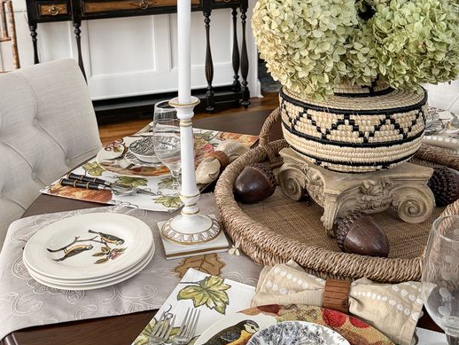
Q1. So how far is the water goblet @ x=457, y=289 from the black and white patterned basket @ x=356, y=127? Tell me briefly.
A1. Best guess: 0.315 meters.

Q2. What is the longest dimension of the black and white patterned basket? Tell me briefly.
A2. I make the black and white patterned basket about 0.210 meters.

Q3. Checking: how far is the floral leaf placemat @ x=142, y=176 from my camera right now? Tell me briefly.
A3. About 1.491 meters.

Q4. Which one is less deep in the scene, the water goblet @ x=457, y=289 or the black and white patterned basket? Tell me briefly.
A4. The nearer one is the water goblet.

